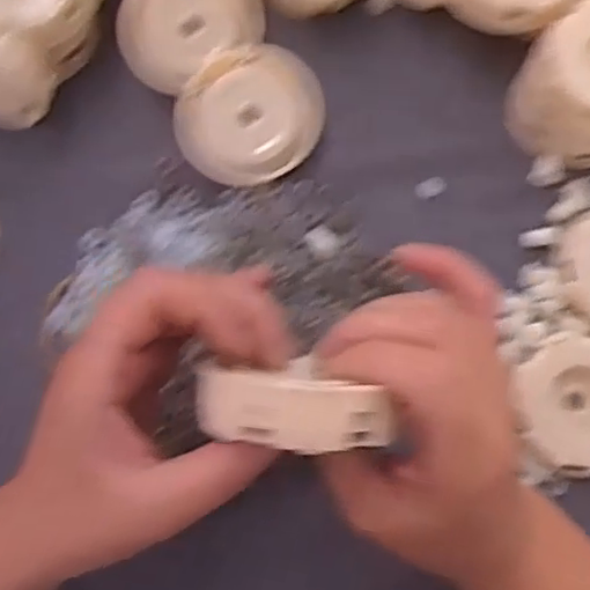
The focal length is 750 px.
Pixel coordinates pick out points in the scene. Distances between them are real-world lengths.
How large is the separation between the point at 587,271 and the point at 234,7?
23.0 centimetres

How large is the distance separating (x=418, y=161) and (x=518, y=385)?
12.9 cm

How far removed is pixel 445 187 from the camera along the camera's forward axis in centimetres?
40.0

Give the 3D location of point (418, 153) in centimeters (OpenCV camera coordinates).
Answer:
(6.7, -7.8, 40.0)

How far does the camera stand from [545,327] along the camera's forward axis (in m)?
0.37

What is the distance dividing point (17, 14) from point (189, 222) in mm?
133

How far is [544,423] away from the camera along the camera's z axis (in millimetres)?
352

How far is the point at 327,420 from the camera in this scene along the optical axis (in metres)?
0.23

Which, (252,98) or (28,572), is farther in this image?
(252,98)

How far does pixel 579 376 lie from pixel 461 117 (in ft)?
0.49

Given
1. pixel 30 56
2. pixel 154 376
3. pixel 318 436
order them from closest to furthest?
pixel 318 436 → pixel 154 376 → pixel 30 56

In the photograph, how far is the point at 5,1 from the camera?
368 millimetres

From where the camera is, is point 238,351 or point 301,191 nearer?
point 238,351

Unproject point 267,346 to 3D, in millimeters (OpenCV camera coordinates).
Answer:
(-9, 17, 255)

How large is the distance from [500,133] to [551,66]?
0.05 m

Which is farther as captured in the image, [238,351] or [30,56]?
[30,56]

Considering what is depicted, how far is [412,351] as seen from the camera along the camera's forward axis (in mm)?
229

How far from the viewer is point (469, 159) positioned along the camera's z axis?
1.318 feet

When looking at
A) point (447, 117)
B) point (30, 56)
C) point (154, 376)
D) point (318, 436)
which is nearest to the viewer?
point (318, 436)

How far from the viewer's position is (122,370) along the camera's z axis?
239mm

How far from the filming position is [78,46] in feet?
1.29

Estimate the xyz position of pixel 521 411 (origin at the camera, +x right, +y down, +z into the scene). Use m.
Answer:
(0.105, 0.053, 0.353)

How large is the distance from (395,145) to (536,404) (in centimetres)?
15.1
